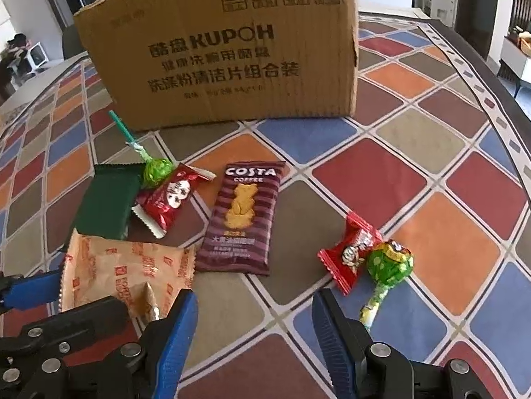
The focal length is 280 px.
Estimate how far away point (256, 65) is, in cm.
20.0
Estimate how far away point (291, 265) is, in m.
0.166
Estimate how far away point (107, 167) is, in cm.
21.6
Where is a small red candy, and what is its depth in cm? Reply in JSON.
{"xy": [341, 260], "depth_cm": 14.8}
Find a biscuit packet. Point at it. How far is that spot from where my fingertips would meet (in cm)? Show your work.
Where the fingertips would meet: pixel (257, 296), depth: about 12.9 cm
Biscuit packet: pixel (236, 241), depth: about 17.1 cm
Forward = object depth - fingertip depth = 17.1 - 12.9 = 4.2 cm
Right of the fingertips: about -1.2 cm
Down from the fingertips: about -2.3 cm
Distance = sqrt(forward^2 + right^2 + down^2) = sqrt(4.2^2 + (-1.2)^2 + (-2.3)^2) = 4.9 cm
